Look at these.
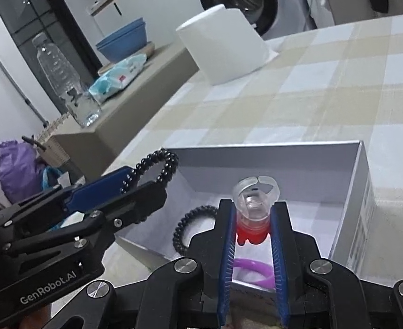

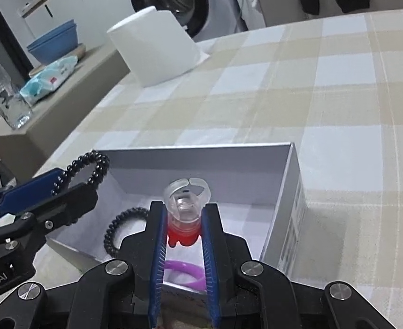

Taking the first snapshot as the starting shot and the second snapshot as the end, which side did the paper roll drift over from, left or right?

right

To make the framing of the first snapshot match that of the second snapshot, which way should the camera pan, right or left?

right

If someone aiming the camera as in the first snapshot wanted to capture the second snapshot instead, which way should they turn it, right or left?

right

